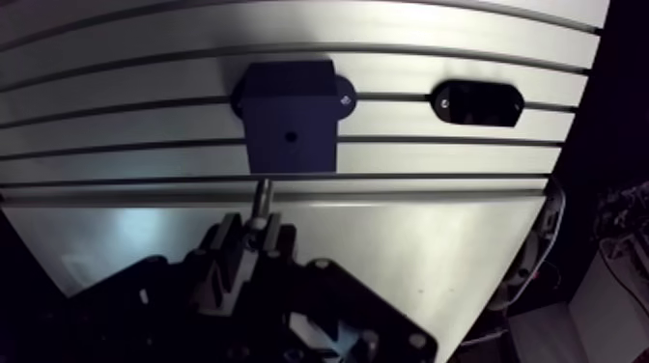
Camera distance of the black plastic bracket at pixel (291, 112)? 11.0 in
